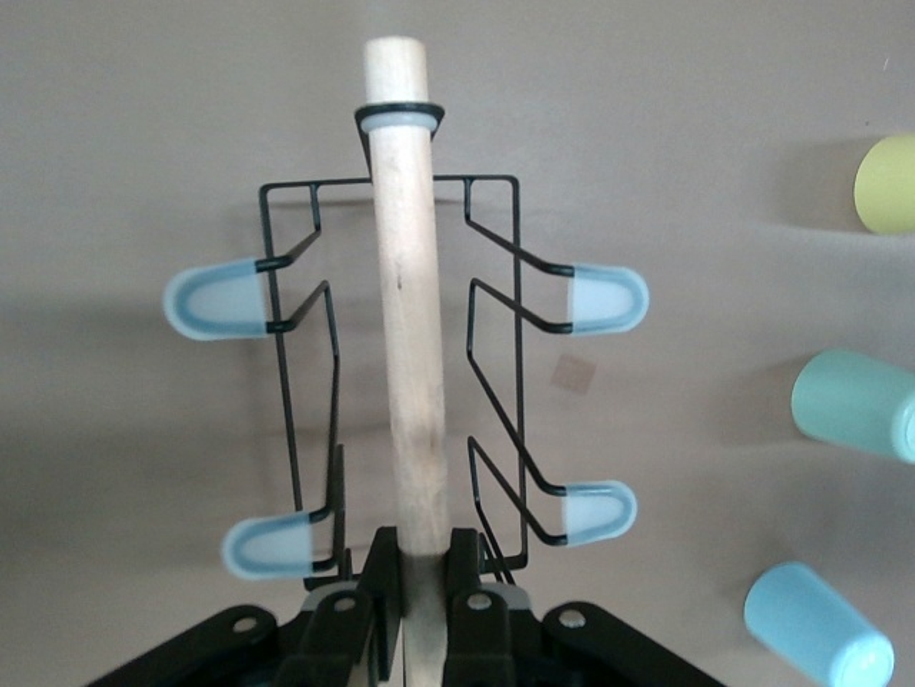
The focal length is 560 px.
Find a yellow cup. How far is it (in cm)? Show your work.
Location: (884, 182)
Opposite edges: (884, 139), (884, 234)
Size in the image = 234 − 139 = 95 px
True size ≈ 6.9 cm
Distance = focal length × true size / size in the image = 560 × 6.9 / 95 = 40.7 cm
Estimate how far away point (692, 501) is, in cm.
44.6
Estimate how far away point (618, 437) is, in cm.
41.9
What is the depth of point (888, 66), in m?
0.409
